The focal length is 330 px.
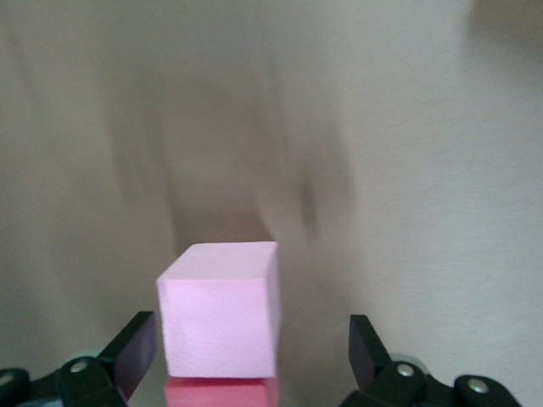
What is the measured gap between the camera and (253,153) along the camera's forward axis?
218 millimetres

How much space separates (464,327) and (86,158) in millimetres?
294

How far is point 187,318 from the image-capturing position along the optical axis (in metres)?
0.164

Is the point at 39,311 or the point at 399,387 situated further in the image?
the point at 39,311

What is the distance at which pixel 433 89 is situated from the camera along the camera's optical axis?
18.4 centimetres

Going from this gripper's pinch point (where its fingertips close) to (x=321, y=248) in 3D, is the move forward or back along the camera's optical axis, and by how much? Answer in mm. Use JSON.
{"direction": "forward", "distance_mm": 58}

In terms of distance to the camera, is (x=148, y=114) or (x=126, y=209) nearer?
(x=148, y=114)

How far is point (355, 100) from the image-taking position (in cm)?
19.6

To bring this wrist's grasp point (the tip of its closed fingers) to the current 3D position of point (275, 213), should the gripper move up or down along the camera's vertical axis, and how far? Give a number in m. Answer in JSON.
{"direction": "up", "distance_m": 0.058}

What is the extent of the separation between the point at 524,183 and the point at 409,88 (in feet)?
0.277

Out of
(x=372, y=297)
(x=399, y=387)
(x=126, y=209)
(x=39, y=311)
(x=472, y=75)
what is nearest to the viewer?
(x=399, y=387)

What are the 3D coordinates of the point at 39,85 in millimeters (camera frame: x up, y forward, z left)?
(92, 246, 177)

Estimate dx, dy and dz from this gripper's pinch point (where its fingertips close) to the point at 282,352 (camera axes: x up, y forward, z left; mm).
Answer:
(-48, 84, -16)

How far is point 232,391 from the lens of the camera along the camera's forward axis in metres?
0.163

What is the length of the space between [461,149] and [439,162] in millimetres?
13

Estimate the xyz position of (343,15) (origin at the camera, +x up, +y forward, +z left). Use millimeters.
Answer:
(109, 186, -39)

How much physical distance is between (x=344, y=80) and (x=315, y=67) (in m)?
0.019

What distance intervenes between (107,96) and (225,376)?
0.666ft

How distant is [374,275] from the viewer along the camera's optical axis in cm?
21.8

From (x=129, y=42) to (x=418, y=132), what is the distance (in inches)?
7.76

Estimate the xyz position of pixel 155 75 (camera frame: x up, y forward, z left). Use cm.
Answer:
(8.9, 22.2, 8.0)

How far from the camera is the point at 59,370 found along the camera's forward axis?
10.3cm

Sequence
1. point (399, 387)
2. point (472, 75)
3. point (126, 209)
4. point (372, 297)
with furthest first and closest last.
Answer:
point (126, 209) → point (372, 297) → point (472, 75) → point (399, 387)

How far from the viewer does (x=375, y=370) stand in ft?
0.372

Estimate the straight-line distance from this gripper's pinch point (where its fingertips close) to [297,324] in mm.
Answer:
84

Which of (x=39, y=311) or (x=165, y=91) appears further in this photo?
(x=39, y=311)

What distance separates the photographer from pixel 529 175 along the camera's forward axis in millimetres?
183
